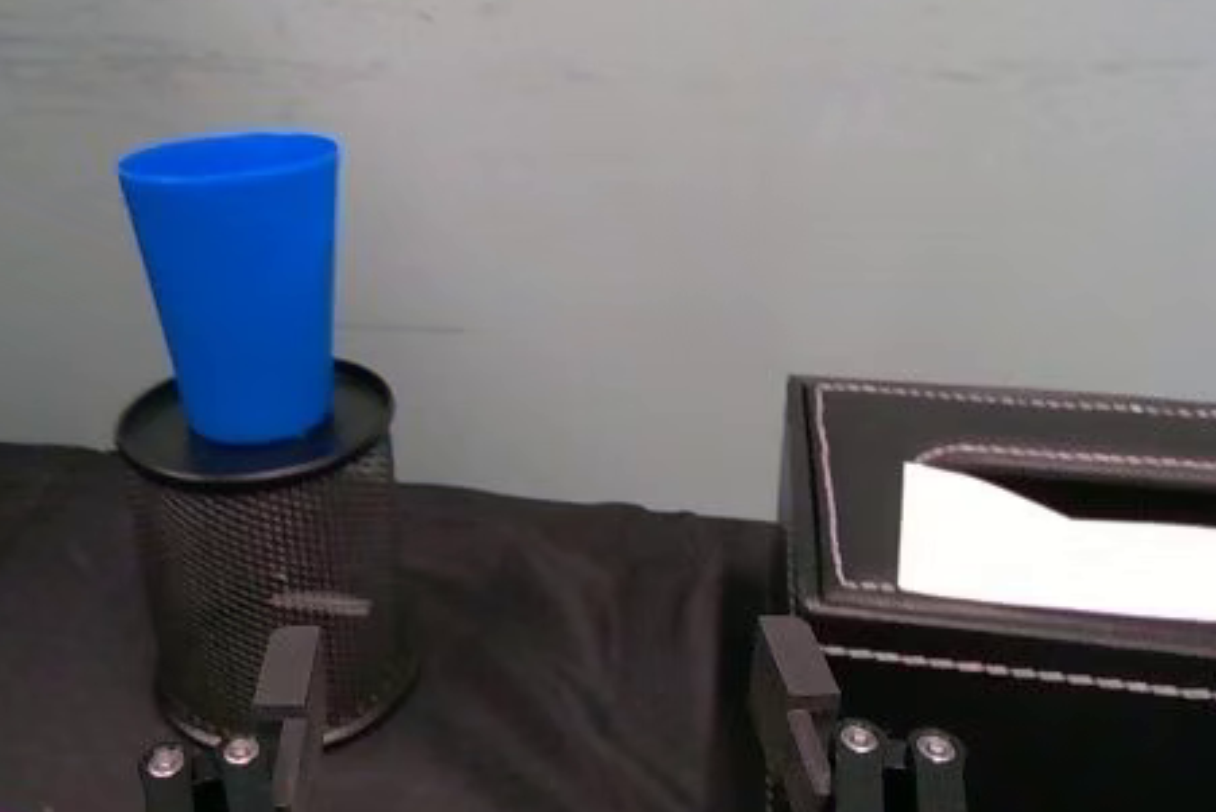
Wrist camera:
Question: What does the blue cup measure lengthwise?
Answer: 9.3 cm

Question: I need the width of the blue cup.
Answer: 5.0 cm

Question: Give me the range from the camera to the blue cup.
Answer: 27.5 cm

